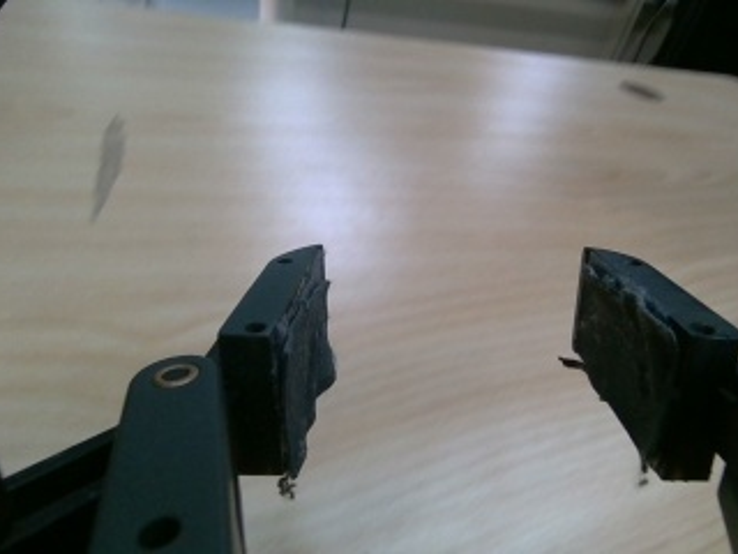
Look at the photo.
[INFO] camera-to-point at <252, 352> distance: 72 millimetres
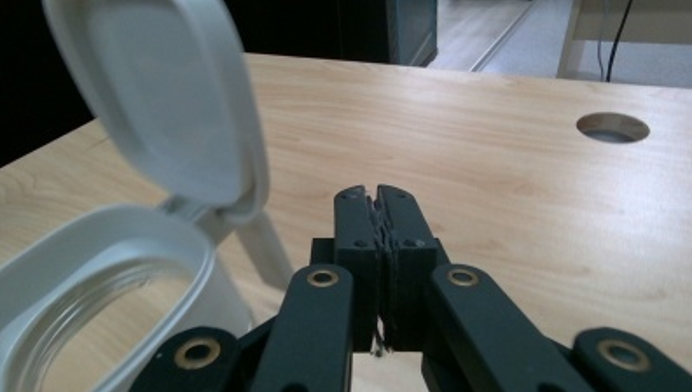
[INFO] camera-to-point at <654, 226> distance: 227 millimetres
